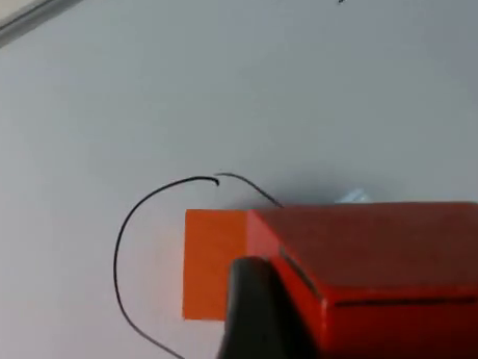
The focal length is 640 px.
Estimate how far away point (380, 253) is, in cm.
11.2
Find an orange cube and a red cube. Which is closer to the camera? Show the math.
Orange cube: pixel (210, 266), depth ≈ 28.2 cm
Red cube: pixel (387, 271), depth ≈ 10.2 cm
Comparison: 10.2 < 28.2
Closer: red cube
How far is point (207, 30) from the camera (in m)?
0.39
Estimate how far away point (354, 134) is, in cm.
36.3
